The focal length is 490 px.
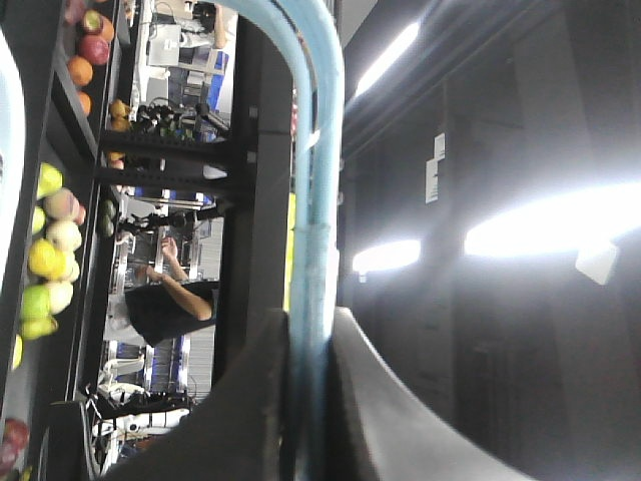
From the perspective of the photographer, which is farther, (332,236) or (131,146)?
(131,146)

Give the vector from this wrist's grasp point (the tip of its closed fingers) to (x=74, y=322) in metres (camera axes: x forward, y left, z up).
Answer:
(1.388, 0.708, -0.281)

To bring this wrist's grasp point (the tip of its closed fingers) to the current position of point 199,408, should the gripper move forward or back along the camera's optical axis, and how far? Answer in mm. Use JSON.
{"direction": "back", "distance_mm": 44}

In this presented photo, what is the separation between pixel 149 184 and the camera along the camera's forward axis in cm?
165.4

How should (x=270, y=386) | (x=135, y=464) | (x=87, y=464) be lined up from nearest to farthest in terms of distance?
(x=135, y=464)
(x=270, y=386)
(x=87, y=464)

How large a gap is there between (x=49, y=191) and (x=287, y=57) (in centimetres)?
112.6

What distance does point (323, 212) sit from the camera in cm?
11.6

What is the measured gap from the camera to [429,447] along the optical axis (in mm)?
66

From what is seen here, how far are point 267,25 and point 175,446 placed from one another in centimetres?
9.7

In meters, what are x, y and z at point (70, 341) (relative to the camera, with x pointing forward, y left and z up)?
(1.497, 0.714, -0.366)

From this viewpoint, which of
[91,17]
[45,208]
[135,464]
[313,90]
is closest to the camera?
[135,464]

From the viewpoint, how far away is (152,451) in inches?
2.51

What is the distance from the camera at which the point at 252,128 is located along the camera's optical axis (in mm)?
1470

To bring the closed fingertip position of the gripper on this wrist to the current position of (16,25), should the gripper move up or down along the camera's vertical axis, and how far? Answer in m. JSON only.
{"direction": "up", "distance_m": 0.418}

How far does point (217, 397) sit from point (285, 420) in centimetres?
3.4

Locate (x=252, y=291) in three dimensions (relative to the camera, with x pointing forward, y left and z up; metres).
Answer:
(1.363, 0.154, -0.198)

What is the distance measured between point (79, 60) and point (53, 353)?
0.841 metres

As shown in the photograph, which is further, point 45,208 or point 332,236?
point 45,208

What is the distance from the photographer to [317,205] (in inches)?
4.58

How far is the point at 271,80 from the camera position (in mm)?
1483

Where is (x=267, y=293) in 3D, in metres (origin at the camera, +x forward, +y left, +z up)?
(1.379, 0.114, -0.206)

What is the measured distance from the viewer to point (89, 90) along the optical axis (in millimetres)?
1574

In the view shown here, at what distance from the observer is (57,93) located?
1.105 m

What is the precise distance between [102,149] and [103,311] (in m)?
0.912

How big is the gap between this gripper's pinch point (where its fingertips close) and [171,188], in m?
1.613

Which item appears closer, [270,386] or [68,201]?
[270,386]

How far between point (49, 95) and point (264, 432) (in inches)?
42.96
